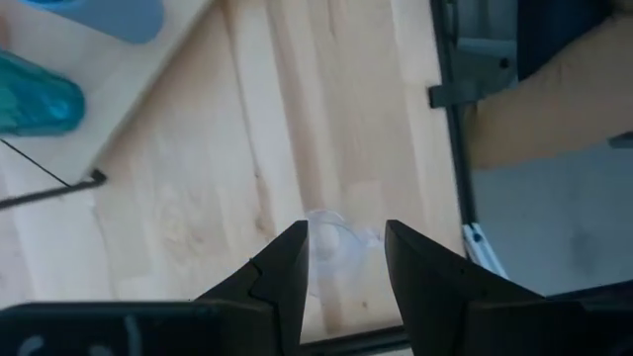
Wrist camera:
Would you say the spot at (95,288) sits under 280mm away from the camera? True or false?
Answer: False.
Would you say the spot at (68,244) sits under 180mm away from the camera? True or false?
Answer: False.
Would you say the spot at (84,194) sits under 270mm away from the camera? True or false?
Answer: False.
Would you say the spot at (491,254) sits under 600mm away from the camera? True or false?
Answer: True.
